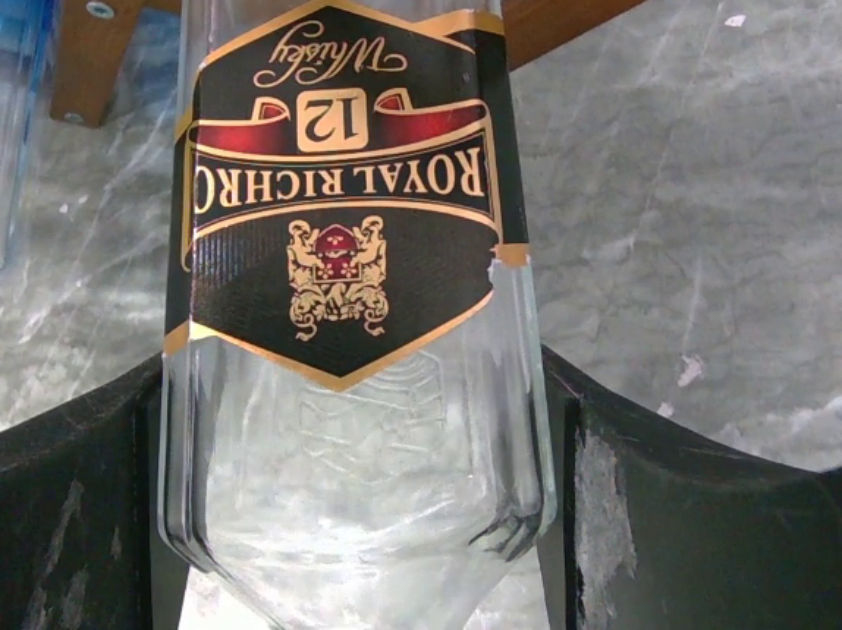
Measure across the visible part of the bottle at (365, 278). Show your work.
Physical span ≈ 6.1 cm
Edges: (169, 278), (530, 278)
Apparent span = 530 - 169 = 361 px
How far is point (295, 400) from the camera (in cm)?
9.8
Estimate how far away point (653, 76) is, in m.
0.21
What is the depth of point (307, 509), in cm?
9.5
